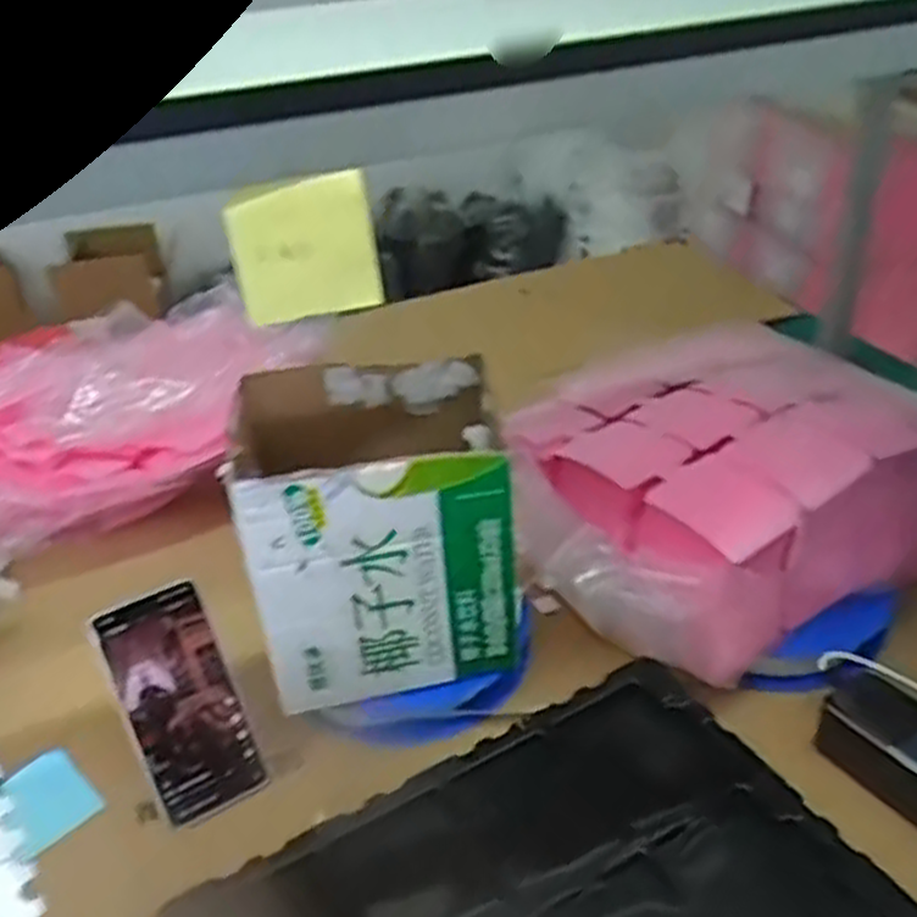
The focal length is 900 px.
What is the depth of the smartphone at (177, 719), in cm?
64.0
